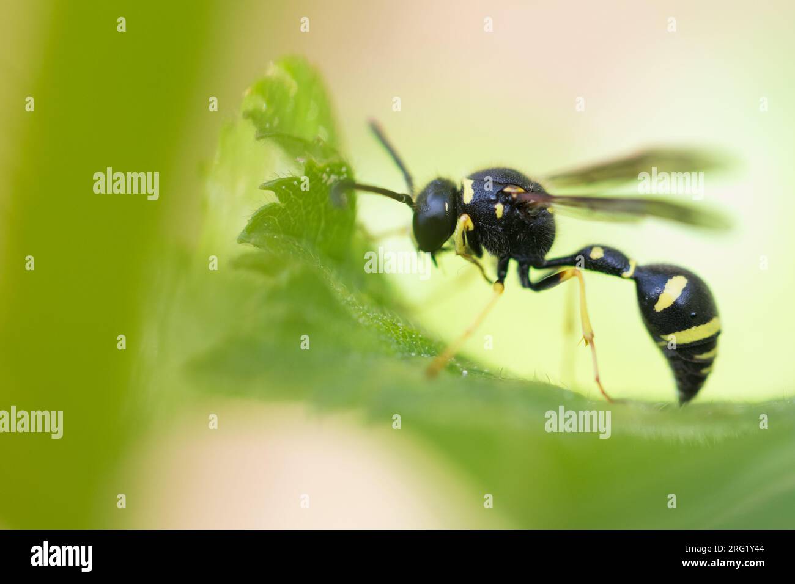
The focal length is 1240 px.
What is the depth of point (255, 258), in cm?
3.0
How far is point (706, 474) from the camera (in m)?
0.030
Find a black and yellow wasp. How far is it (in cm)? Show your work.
Location: (529, 240)
Edges: (342, 182), (717, 310)
Span in pixels = √((717 − 342)² + (310 − 182)²) = 396 px
Real span ≈ 1.2 cm
Distance = focal length × real span / span in pixels = 1240 × 1.2 / 396 = 3.8 cm
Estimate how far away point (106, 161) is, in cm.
3.1
